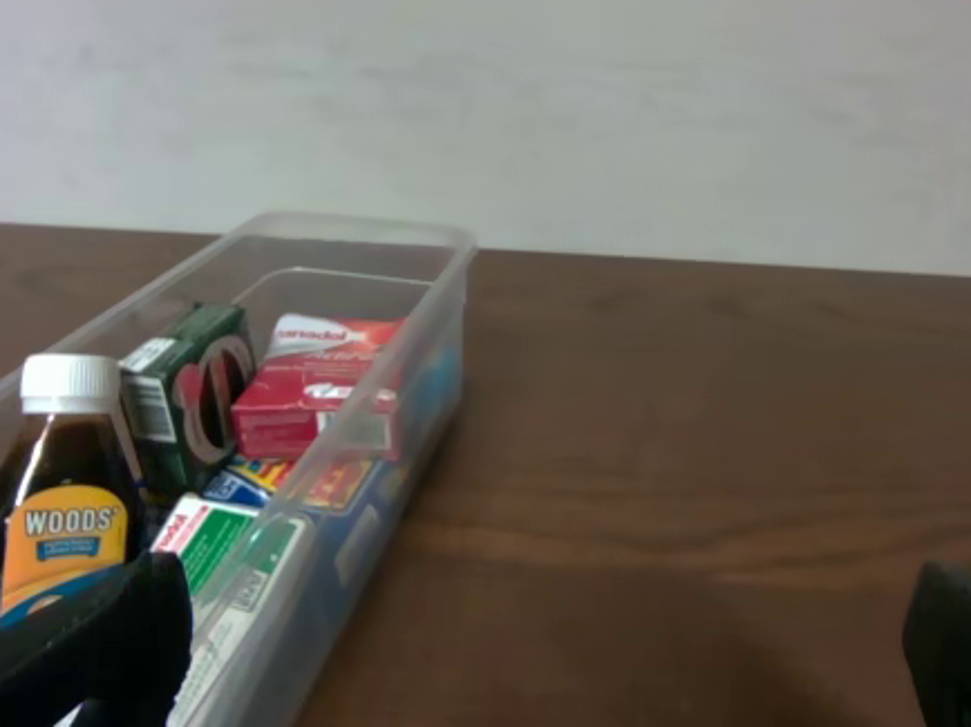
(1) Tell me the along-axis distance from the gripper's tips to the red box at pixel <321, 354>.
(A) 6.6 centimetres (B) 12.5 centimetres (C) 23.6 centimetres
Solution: C
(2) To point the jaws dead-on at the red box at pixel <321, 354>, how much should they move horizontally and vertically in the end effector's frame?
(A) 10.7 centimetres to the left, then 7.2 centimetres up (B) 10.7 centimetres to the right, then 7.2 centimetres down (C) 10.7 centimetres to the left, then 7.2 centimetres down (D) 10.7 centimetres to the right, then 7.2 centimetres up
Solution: C
